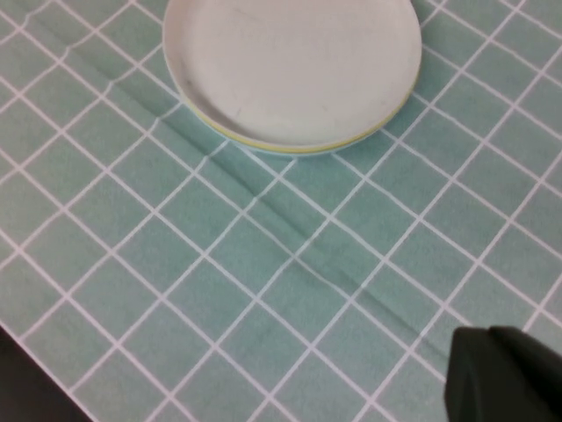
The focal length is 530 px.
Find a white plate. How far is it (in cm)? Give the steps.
Pixel: (294, 66)
Opposite edges: (171, 76), (417, 76)
Size in pixels = 417 - 171 = 246 px
Physical size ~ 18.7 cm
Distance from the camera = focal length * physical size / size in pixels = 530 * 18.7 / 246 = 40.3 cm
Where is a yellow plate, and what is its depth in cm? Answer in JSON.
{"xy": [299, 146], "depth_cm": 37.9}
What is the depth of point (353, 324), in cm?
35.4
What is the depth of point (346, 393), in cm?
33.8
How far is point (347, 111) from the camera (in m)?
0.408
